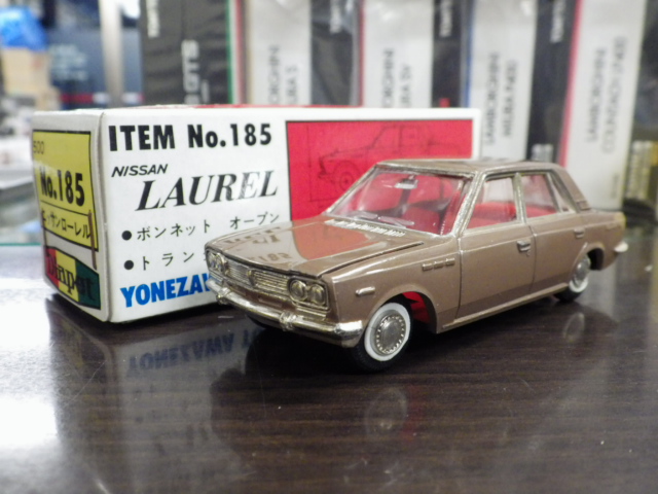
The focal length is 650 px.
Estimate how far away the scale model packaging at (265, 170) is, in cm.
19.0
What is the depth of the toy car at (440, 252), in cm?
14.7
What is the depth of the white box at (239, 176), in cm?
19.0
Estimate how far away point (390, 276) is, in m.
0.130
